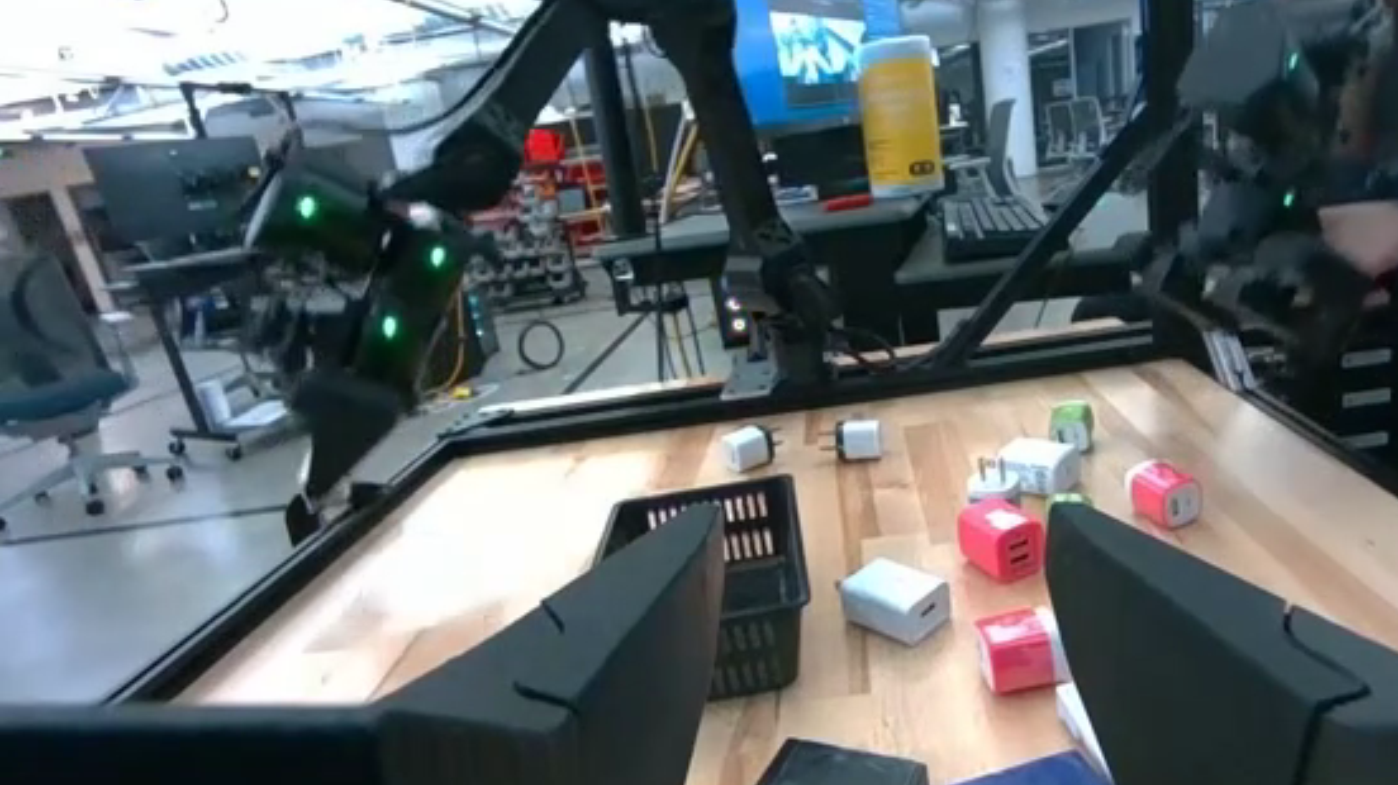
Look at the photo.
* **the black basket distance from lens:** 48 cm
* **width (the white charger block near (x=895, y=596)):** 4 cm
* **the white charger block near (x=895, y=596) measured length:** 6 cm
